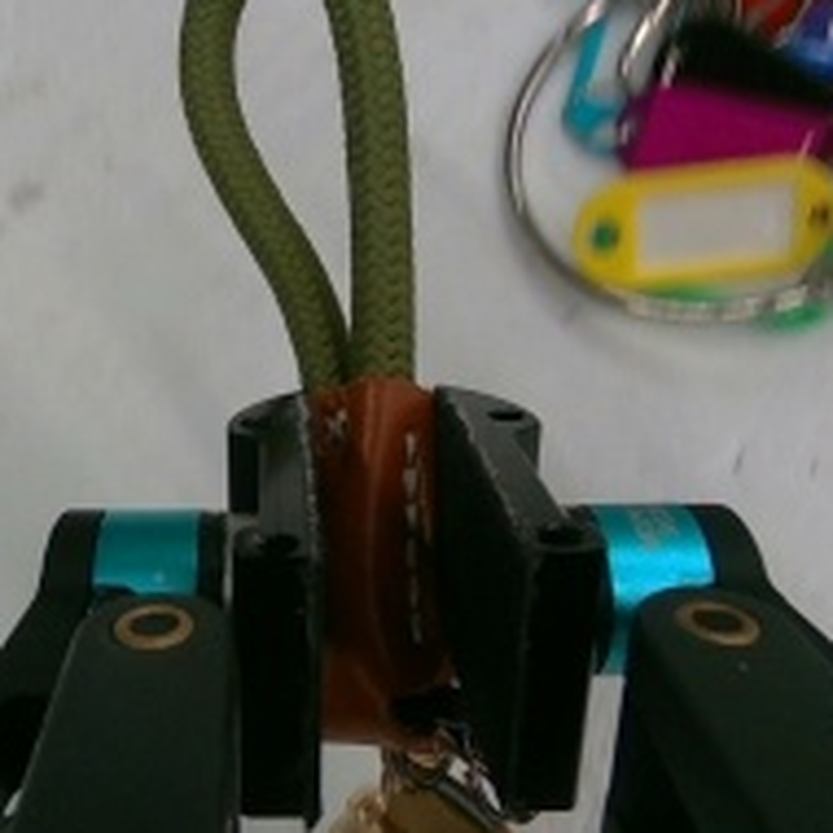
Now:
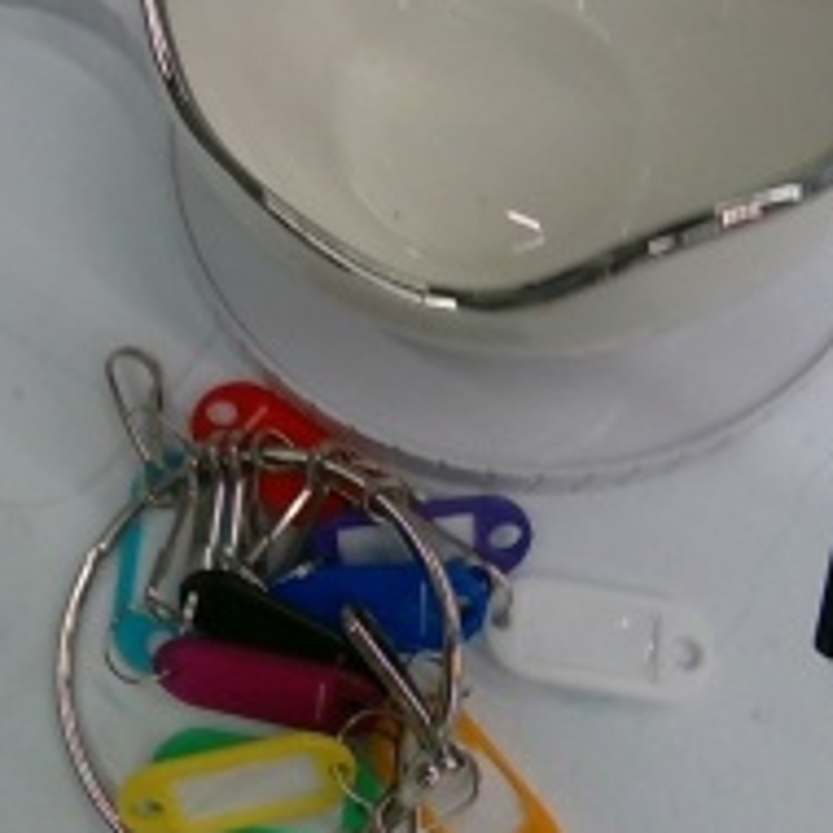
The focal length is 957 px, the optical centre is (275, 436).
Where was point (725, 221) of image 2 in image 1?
out of view
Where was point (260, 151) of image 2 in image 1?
out of view
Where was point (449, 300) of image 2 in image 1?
out of view
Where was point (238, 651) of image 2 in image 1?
[723, 96]
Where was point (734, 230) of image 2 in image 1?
out of view
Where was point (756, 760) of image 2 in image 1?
out of view
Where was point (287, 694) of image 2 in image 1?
[772, 139]
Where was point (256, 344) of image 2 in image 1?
out of view
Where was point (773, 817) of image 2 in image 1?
out of view
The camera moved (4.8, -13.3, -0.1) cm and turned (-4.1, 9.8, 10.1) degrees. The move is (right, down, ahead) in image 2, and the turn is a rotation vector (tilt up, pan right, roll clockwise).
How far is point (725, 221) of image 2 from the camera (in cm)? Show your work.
Match in image 1: out of view, so can't triangulate
Estimated depth ≈ 12.7 cm
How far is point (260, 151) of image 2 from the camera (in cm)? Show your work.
Match in image 1: out of view, so can't triangulate
Estimated depth ≈ 18.1 cm
